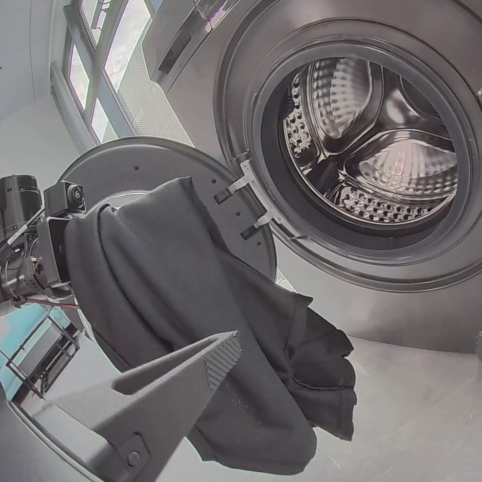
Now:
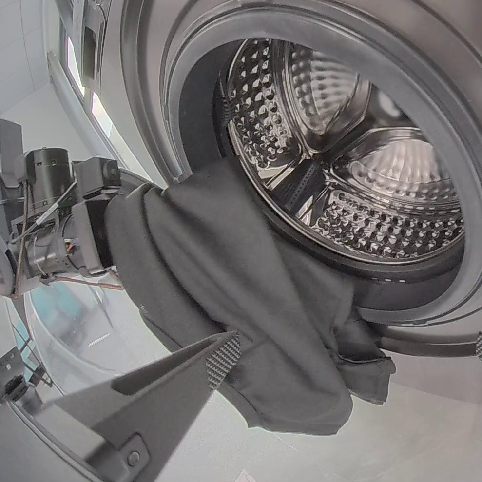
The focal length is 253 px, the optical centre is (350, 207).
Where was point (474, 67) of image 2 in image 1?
[455, 76]
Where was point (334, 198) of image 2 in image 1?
[346, 193]
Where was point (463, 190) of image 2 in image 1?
[454, 136]
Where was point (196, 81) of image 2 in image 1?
[286, 80]
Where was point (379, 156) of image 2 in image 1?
[384, 156]
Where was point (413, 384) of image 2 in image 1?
[422, 343]
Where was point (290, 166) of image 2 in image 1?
[308, 167]
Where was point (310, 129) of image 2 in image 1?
[328, 135]
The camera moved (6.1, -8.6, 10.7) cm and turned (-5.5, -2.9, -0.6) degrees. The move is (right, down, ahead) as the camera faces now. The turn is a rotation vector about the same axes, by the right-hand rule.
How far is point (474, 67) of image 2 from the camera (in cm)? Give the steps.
In image 1: (455, 76)
Lens distortion: too large to triangulate
Depth by eye ≈ 8.8 cm
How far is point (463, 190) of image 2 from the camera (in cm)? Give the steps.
In image 1: (454, 136)
Lens distortion: too large to triangulate
Depth by eye ≈ 12.4 cm
